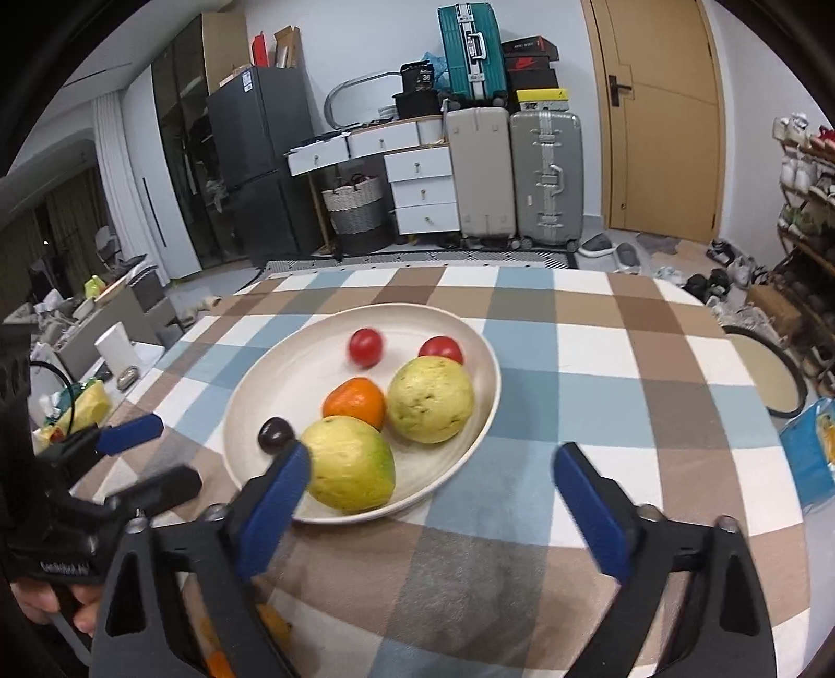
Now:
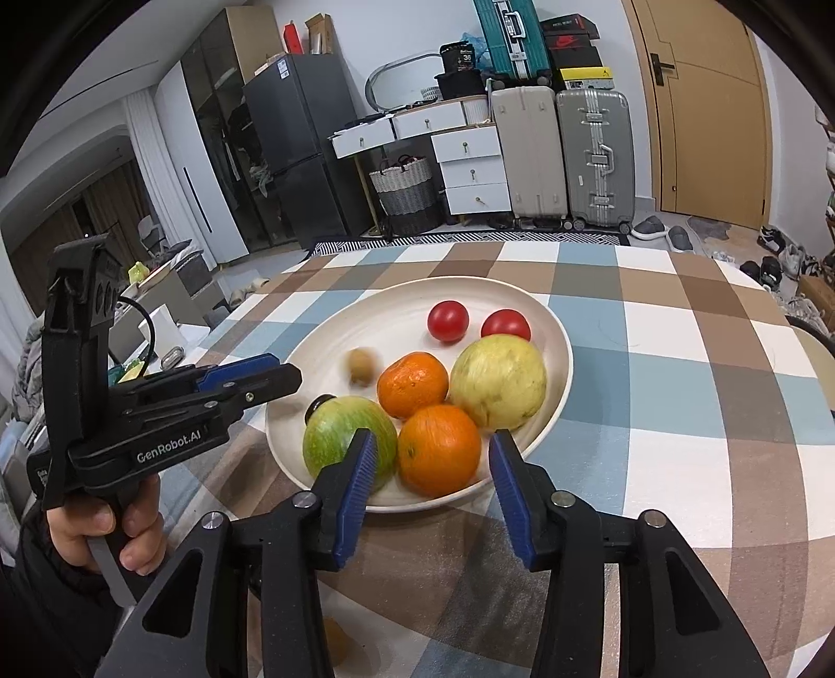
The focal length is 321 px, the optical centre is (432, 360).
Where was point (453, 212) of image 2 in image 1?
[402, 231]
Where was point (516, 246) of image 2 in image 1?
[457, 271]
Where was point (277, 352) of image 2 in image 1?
[229, 376]
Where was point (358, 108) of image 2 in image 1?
[315, 125]
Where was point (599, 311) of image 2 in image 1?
[532, 334]
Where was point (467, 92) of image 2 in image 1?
[423, 112]
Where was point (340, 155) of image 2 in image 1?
[294, 173]
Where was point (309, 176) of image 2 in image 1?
[263, 192]
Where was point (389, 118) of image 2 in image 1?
[345, 136]
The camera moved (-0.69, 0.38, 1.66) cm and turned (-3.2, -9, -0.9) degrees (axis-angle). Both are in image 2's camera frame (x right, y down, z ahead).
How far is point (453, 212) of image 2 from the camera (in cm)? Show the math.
In image 1: (402, 231)
Lens distortion: too large to triangulate
Depth ≈ 163.3 cm
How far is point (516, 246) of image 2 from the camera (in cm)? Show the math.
In image 1: (457, 271)
Lens distortion: too large to triangulate
Depth ≈ 34.3 cm
